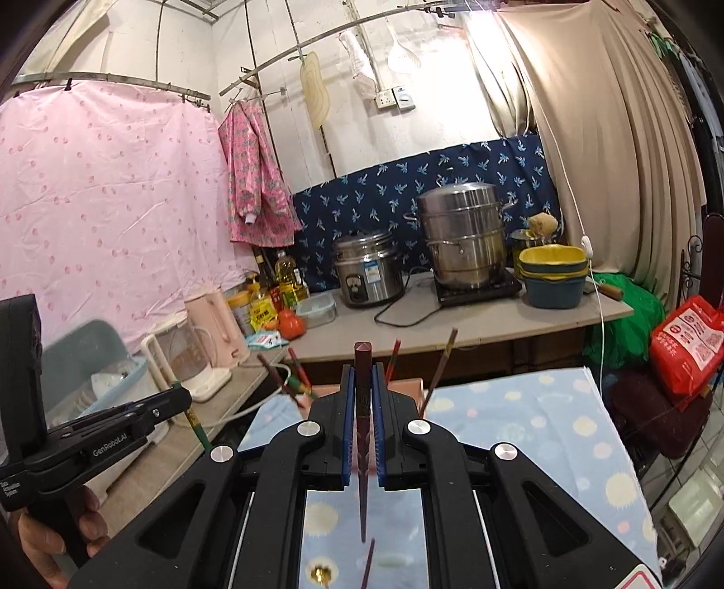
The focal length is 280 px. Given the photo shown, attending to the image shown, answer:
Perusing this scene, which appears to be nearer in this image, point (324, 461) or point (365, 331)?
point (324, 461)

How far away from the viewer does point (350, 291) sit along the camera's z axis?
40.45 inches

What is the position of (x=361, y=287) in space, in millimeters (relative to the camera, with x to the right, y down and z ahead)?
(-9, -60, 1005)

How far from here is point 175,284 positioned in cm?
84.8

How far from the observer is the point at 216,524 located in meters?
0.040

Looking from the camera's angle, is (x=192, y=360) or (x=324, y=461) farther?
(x=192, y=360)

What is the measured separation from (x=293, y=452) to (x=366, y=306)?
100.2 centimetres

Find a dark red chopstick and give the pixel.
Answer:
(363,435)

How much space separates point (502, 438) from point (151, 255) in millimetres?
1092

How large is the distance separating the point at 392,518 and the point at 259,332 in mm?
811

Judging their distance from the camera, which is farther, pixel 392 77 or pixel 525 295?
pixel 392 77

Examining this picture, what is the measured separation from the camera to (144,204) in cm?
70.9

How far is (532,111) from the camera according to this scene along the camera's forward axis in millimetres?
809

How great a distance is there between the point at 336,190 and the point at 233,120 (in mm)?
650

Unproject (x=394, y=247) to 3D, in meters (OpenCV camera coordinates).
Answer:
(0.115, -0.215, 1.038)

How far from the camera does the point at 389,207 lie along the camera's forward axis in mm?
1156

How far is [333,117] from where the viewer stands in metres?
1.144

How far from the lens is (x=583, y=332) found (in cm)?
68.8
